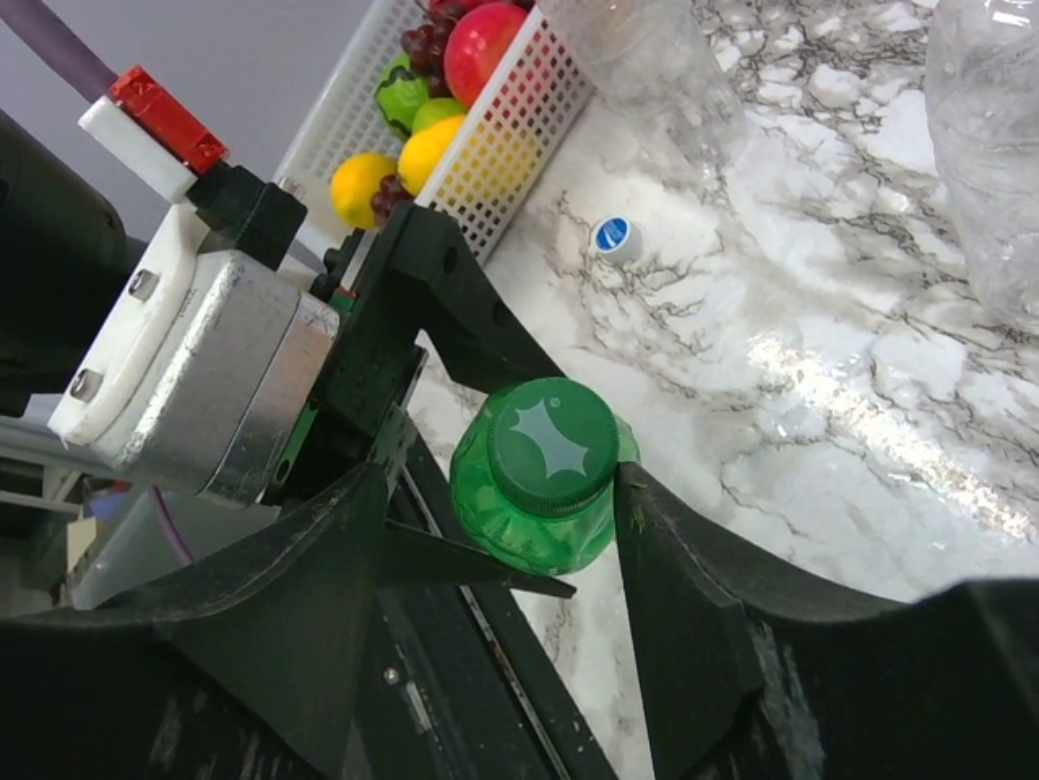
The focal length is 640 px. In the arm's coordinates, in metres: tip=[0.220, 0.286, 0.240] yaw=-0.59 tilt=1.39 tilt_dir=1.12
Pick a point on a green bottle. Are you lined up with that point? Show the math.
Green bottle: at (543, 447)
Going straight down, the gripper lands at: (497, 477)
Offset right in the picture ≈ 0.015 m
Offset up in the picture ≈ 0.003 m
Picture right, in the arm's axes = (cos(yaw), sin(yaw)) = (cos(-0.59), sin(-0.59)) = (0.831, -0.556)
Picture up, in the arm's axes = (-sin(yaw), cos(yaw)) = (0.556, 0.831)
Move = offset right × picture right + offset up × picture up = 0.015 × (0.831, -0.556) + 0.003 × (0.556, 0.831) = (0.014, -0.006) m
Target = tip + move = (0.220, 0.286) + (0.014, -0.006) = (0.234, 0.280) m
Distance to move = √(0.014² + (-0.006)²) = 0.015 m
Lined up (within 0.02 m)? 0.015 < 0.02, so yes
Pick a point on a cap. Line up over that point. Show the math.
Cap: at (614, 236)
Going straight down, the gripper lands at: (497, 477)
Offset right in the picture ≈ -0.065 m (measured in the arm's xy plane; from this camera angle, the point appears right of the landing spot)
Offset up in the picture ≈ 0.242 m
Picture right, in the arm's axes = (cos(yaw), sin(yaw)) = (cos(-0.59), sin(-0.59)) = (0.831, -0.556)
Picture up, in the arm's axes = (-sin(yaw), cos(yaw)) = (0.556, 0.831)
Move = offset right × picture right + offset up × picture up = -0.065 × (0.831, -0.556) + 0.242 × (0.556, 0.831) = (0.081, 0.237) m
Target = tip + move = (0.220, 0.286) + (0.081, 0.237) = (0.301, 0.523) m
Distance to move = √(0.081² + 0.237²) = 0.250 m
Lined up before the move (within 0.02 m)? 0.250 ≥ 0.02, so no
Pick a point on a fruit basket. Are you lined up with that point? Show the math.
Fruit basket: at (536, 93)
Going straight down, the gripper lands at: (497, 477)
Offset right in the picture ≈ -0.091 m (measured in the arm's xy plane; from this camera angle, the point appears right of the landing spot)
Offset up in the picture ≈ 0.357 m
Picture right, in the arm's axes = (cos(yaw), sin(yaw)) = (cos(-0.59), sin(-0.59)) = (0.831, -0.556)
Picture up, in the arm's axes = (-sin(yaw), cos(yaw)) = (0.556, 0.831)
Move = offset right × picture right + offset up × picture up = -0.091 × (0.831, -0.556) + 0.357 × (0.556, 0.831) = (0.123, 0.347) m
Target = tip + move = (0.220, 0.286) + (0.123, 0.347) = (0.343, 0.633) m
Distance to move = √(0.123² + 0.347²) = 0.368 m
Lined up (within 0.02 m)? 0.368 ≥ 0.02, so no
